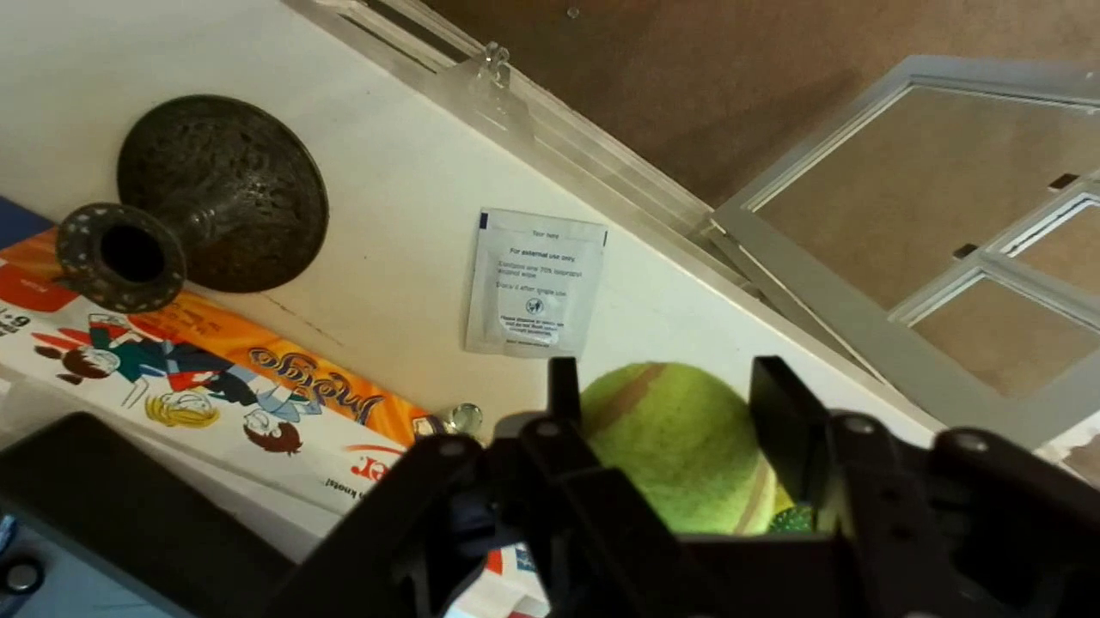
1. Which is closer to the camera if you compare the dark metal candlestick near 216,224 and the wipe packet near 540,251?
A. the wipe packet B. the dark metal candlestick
B
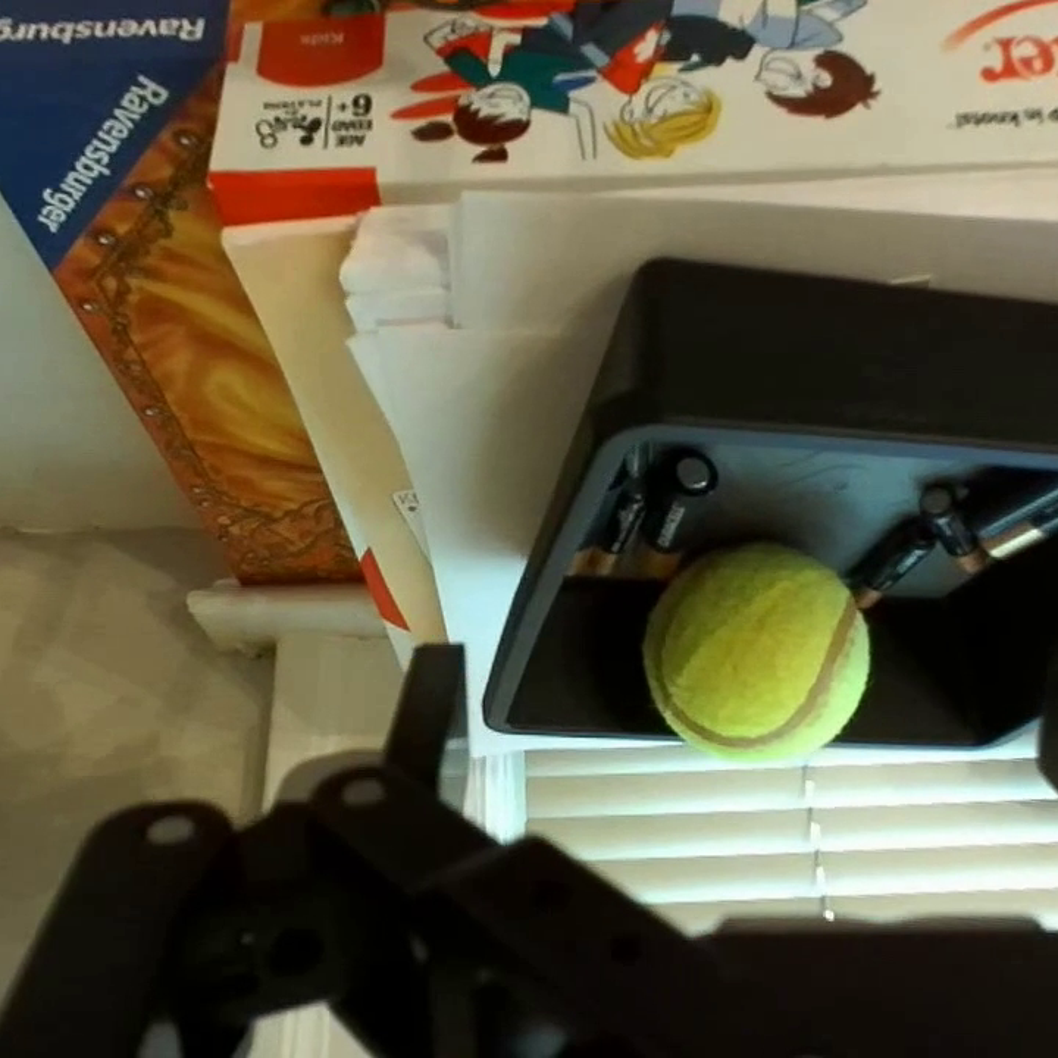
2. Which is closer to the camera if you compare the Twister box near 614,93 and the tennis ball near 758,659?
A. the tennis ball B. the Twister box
B
